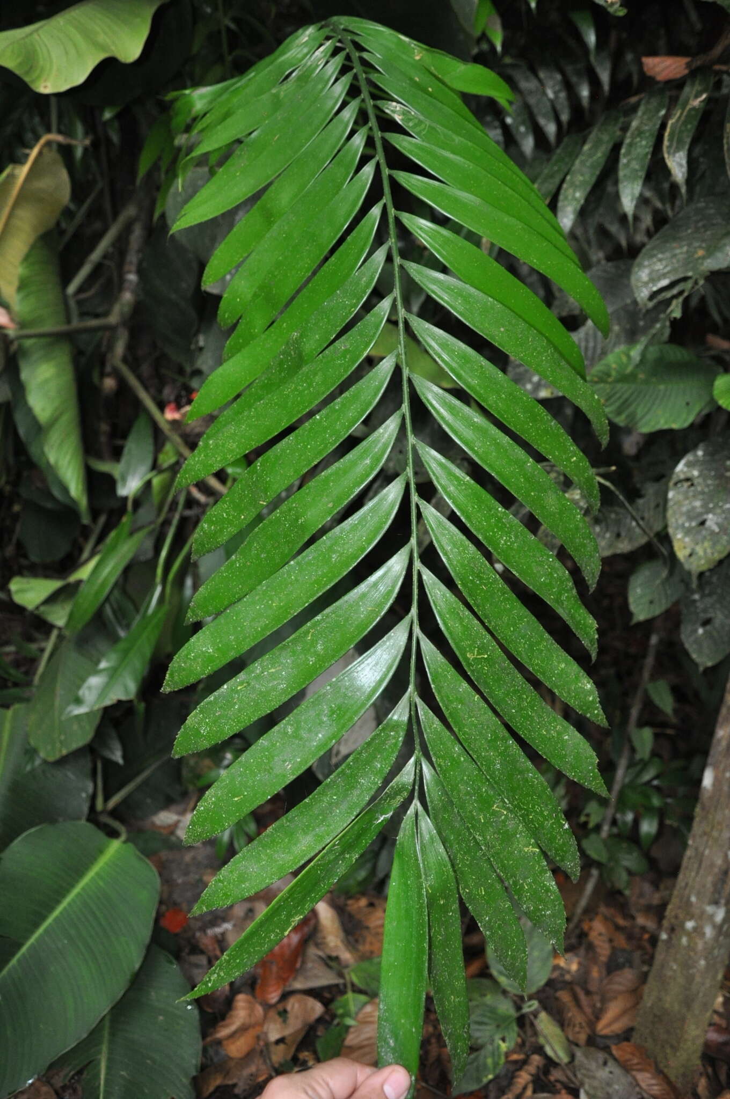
(1) Report the point-to-point distance between the twig seen at (x=618, y=774) and the broad green leaf seen at (x=51, y=367).
Solution: approximately 0.853 m
(2) From this vantage point, how far off is the twig seen at (x=618, y=774)?
Solution: approximately 1.212 m
(3) Between point (x=95, y=171) and point (x=472, y=805), how far is it?
Solution: approximately 1.054 m
(4) Looking at this photo, is point (x=472, y=805) or point (x=25, y=312) farther from where the picture was taken?
Solution: point (x=25, y=312)
(5) In terms of depth, which comes first from the camera: point (x=669, y=31) or point (x=95, y=171)?
Solution: point (x=669, y=31)
(6) Distance of the broad green leaf seen at (x=51, y=367) from the lens?
Solution: approximately 1.149 m
(7) How long would a straight line from point (x=25, y=312) to point (x=669, y=31) be?
Solution: approximately 0.774 m
